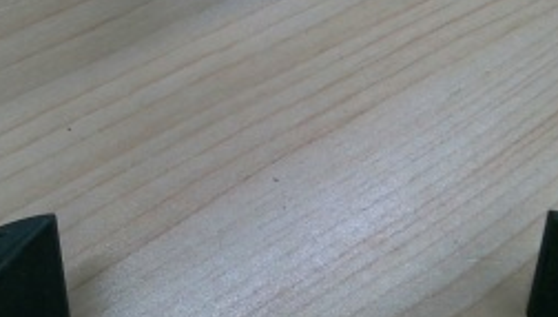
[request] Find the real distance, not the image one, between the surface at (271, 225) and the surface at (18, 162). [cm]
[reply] ~8.0 centimetres
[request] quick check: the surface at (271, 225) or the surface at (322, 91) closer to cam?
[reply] the surface at (271, 225)
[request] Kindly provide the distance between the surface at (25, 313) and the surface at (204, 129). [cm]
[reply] ~8.6 centimetres
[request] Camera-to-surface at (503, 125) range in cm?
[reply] ~16.0 centimetres
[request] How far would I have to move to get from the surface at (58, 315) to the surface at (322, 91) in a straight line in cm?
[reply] ~10.7 centimetres
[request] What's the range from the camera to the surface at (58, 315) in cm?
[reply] ~8.9 centimetres
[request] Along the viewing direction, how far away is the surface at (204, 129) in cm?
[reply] ~15.3 centimetres
